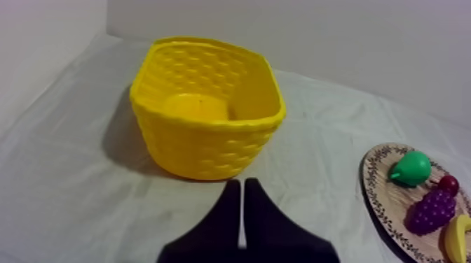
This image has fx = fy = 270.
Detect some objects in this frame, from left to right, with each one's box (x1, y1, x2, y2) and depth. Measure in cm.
- yellow plastic basket: [130, 37, 286, 180]; 49.1 cm
- round patterned plate: [360, 143, 471, 262]; 39.4 cm
- green toy pear: [390, 151, 431, 187]; 41.4 cm
- purple toy grapes: [407, 189, 456, 235]; 33.9 cm
- red toy cherry: [438, 174, 459, 197]; 41.0 cm

